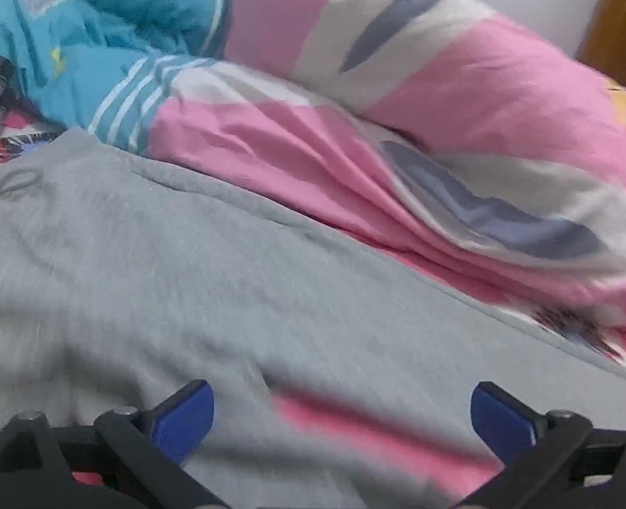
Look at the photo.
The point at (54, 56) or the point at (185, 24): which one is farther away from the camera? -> point at (185, 24)
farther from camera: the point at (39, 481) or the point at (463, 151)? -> point at (463, 151)
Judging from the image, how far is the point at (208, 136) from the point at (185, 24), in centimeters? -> 32.0
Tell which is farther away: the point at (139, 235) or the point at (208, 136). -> point at (208, 136)
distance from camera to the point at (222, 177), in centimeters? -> 42.5
